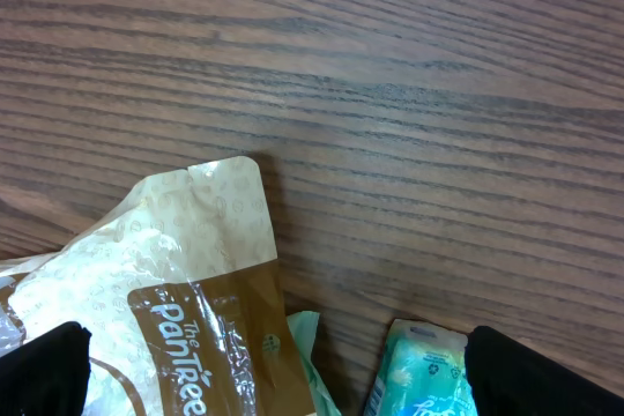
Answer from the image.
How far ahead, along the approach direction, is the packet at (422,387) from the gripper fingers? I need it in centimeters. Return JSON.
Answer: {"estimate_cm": 4.6}
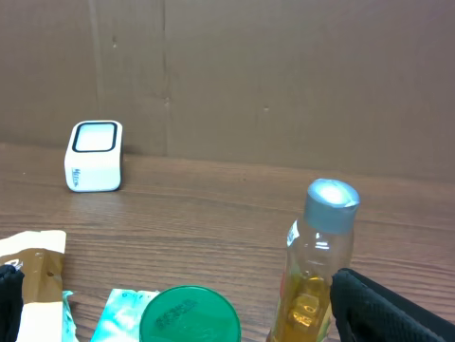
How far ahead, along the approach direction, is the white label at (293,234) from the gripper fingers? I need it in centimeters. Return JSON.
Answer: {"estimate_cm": 10.8}
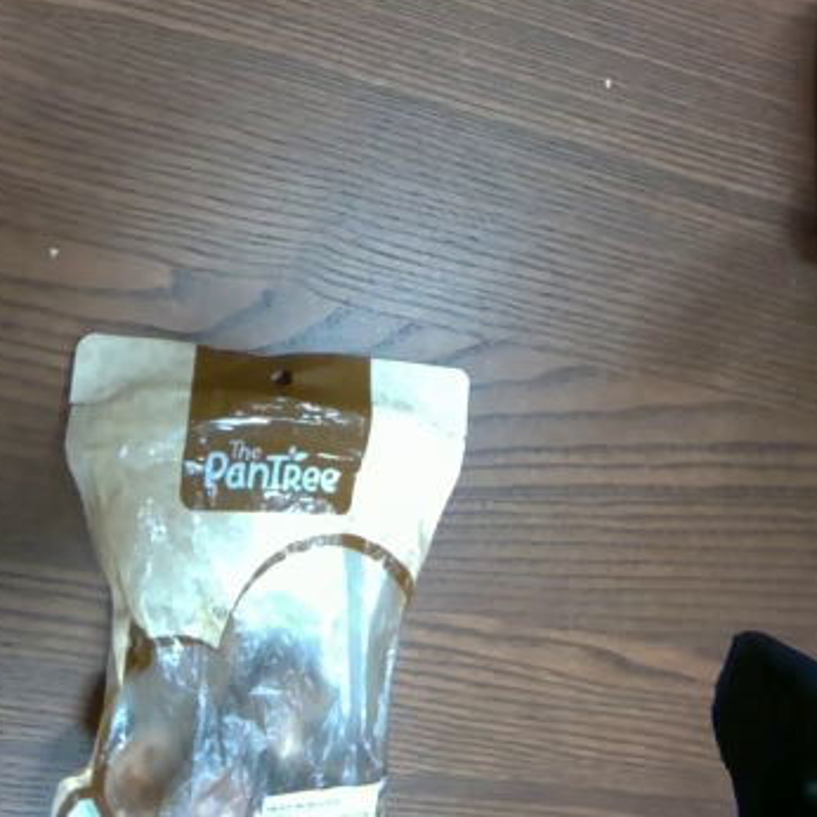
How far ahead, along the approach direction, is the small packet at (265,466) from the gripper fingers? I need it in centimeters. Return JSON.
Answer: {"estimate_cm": 17.6}
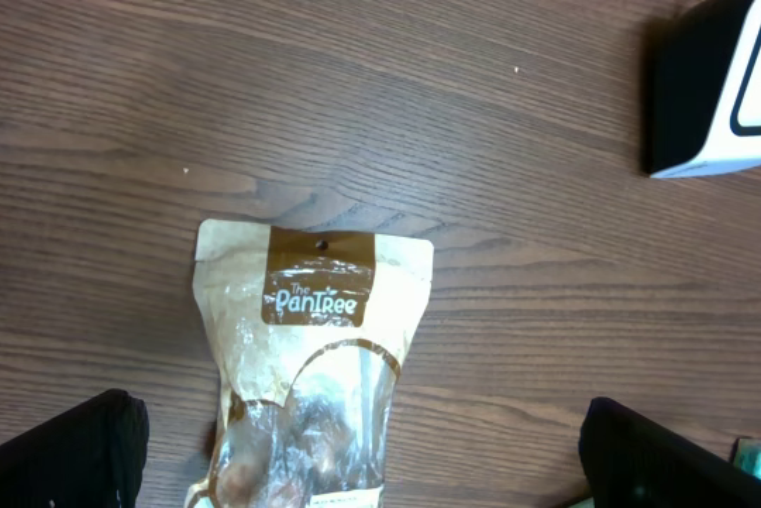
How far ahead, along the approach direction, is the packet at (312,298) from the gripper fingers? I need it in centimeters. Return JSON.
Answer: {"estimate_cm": 17.6}
